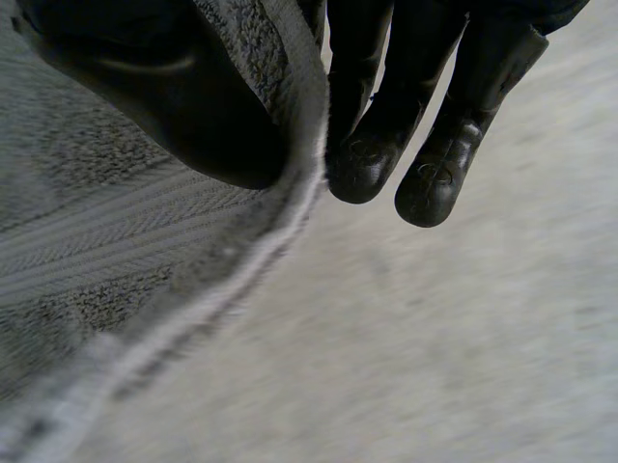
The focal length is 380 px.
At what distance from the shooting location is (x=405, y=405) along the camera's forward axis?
499 millimetres

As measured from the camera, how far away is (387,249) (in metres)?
0.525

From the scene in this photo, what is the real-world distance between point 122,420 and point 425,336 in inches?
15.59

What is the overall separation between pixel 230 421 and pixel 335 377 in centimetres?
14.1

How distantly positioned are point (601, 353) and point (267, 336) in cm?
47.7

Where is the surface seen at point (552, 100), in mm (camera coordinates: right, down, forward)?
(369, -191, 562)

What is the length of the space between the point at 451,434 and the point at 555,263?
0.929 ft

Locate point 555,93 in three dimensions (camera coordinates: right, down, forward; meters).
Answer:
(0.374, -0.202, 0.563)

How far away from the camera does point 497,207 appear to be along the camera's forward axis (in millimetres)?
541

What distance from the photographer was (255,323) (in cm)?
48.7

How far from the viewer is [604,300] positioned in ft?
1.798

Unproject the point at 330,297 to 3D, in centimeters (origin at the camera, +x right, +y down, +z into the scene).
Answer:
(3.3, 9.2, 50.5)

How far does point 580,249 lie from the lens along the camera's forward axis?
552mm

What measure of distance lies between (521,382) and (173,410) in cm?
46.6

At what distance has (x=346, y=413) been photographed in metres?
0.487

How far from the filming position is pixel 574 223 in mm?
554

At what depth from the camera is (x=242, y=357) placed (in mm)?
480

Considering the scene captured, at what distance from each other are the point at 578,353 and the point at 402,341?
10.35 inches
